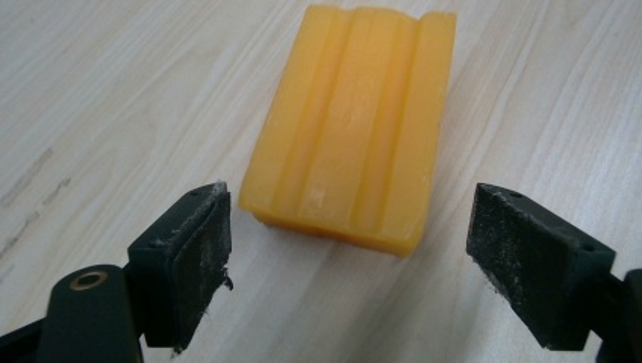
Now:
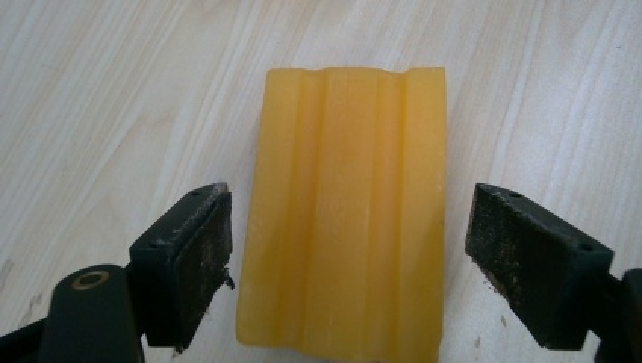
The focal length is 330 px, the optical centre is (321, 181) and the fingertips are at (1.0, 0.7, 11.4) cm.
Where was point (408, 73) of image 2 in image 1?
[423, 18]
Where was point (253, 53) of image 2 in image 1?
[296, 13]
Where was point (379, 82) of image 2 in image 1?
[398, 26]
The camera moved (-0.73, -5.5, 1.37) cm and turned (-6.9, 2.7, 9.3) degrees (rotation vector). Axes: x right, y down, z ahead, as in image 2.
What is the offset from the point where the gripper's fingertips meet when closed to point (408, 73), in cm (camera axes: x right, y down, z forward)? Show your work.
Match in image 1: (423, 18)
Lens distortion: small
Without the rotation = (423, 18) rotated by (6.9, -2.7, -9.3) degrees = (381, -47)
Disparity in y = -47 − 73 = -120 px
Pixels from centre = -47 − 181 = -228 px
Depth = (focal length × move down − pixels from centre × move ahead) / disparity = (330 × (-5.5) − (-228) × 1.37) / (-120) = (-1815 − (-312.36)) / (-120) = -1502.64 / (-120) = 12.5 cm
Right of the camera = (x − centre x) × depth / focal length = (408 − 321) × 12.5 / 330 = 3.3 cm
Down from the camera = (y − centre y) × depth / focal length = (73 − 181) × 12.5 / 330 = -4.1 cm
From the fingertips = (right, down, depth) − fingertips = (3.3, -4.1, 12.5) − (1.0, 0.7, 11.4) = (2.3, -4.8, 1.1) cm
Between the fingers? no
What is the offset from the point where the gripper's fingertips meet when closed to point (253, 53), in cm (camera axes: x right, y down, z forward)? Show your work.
Match in image 1: (296, 13)
Lens distortion: small
Without the rotation = (296, 13) rotated by (6.9, -2.7, -9.3) degrees = (246, -34)
Disparity in y = -34 − 53 = -87 px
Pixels from centre = -34 − 181 = -215 px
Depth = (focal length × move down − pixels from centre × move ahead) / disparity = (330 × (-5.5) − (-215) × 1.37) / (-87) = (-1815 − (-294.55)) / (-87) = -1520.45 / (-87) = 17.5 cm
Right of the camera = (x − centre x) × depth / focal length = (253 − 321) × 17.5 / 330 = -3.6 cm
Down from the camera = (y − centre y) × depth / focal length = (53 − 181) × 17.5 / 330 = -6.8 cm
From the fingertips = (right, down, depth) − fingertips = (-3.6, -6.8, 17.5) − (1.0, 0.7, 11.4) = (-4.6, -7.5, 6.1) cm
Between the fingers? no
